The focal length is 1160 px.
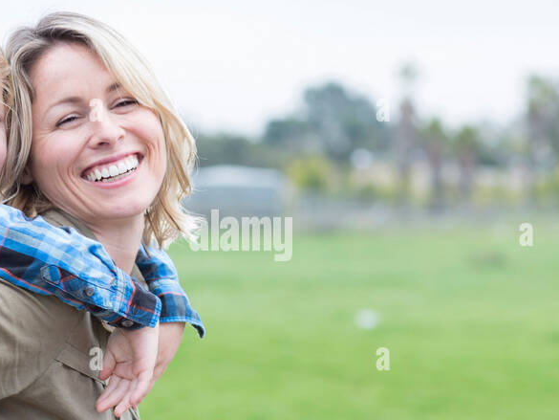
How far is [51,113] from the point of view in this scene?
6.05ft

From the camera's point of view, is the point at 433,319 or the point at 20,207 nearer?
the point at 20,207

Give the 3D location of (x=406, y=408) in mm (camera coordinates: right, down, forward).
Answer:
(1519, 2374, 13854)

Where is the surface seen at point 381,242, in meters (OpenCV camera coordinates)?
(3.94, 1.26, 45.10)

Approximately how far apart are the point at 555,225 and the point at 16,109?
211 feet

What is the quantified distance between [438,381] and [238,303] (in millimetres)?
7764

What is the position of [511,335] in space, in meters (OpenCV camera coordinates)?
(3.72, 2.01, 18.72)

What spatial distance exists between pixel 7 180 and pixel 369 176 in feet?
258

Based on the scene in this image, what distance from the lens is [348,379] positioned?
50.8 ft

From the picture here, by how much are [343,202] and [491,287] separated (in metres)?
38.7

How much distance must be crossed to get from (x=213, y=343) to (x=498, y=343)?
4404 mm

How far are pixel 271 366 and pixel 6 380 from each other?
14.4 m

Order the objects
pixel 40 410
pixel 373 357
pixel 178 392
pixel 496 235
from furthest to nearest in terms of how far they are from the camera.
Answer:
pixel 496 235 → pixel 373 357 → pixel 178 392 → pixel 40 410

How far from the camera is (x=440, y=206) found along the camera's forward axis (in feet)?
225

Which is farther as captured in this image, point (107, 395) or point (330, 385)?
point (330, 385)

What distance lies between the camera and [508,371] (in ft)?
51.8

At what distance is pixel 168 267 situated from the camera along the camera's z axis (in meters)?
2.11

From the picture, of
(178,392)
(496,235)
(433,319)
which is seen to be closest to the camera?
(178,392)

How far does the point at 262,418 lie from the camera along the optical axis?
1292 centimetres

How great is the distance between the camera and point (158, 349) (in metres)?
1.94

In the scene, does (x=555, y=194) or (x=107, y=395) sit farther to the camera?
(x=555, y=194)

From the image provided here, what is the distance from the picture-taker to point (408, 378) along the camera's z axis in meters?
15.5

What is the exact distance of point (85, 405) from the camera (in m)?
1.73
